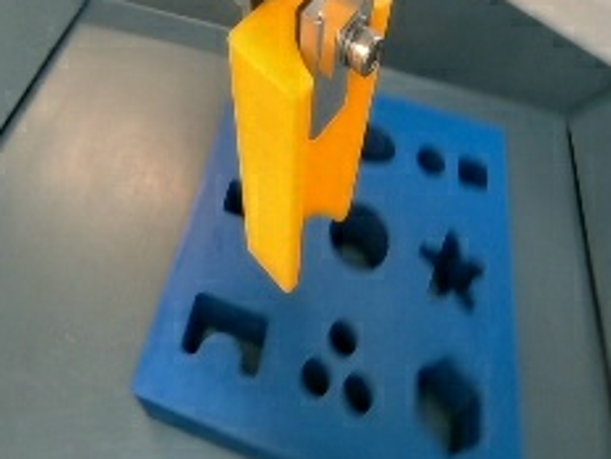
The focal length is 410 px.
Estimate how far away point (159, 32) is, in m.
0.464
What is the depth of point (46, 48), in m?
0.438
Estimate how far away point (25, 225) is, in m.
0.351
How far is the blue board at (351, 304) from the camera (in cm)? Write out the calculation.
Actual span ~ 23.7 cm
Opposite edges: (159, 304), (512, 304)
Apparent span = 512 - 159 = 353 px
Depth = focal length * actual span / apparent span = 410 * 23.7 / 353 = 27.5 cm
